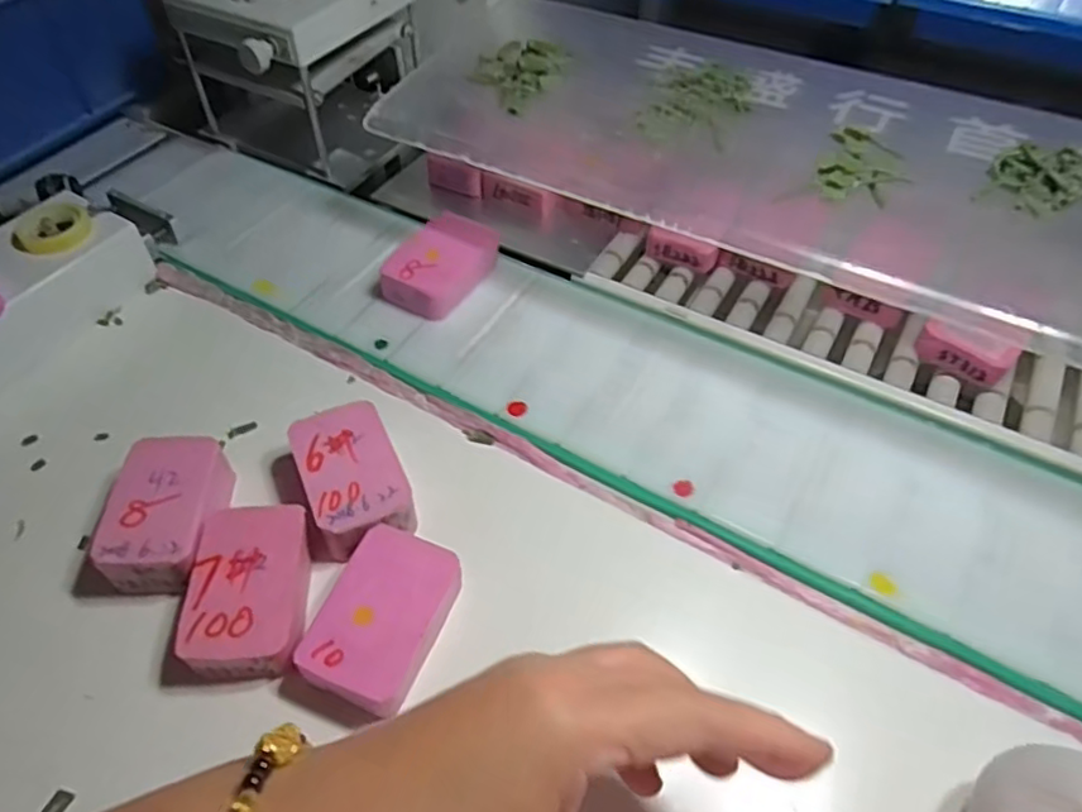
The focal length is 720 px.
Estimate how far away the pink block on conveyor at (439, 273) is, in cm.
44.4
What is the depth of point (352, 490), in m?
0.335
